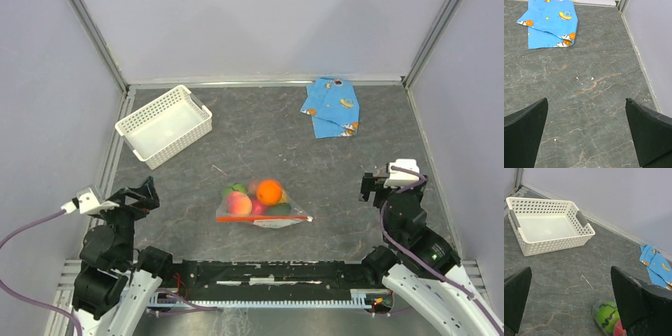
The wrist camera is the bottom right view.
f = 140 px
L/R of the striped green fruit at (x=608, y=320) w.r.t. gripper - Right.
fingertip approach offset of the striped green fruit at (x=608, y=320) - 0.4 inches.
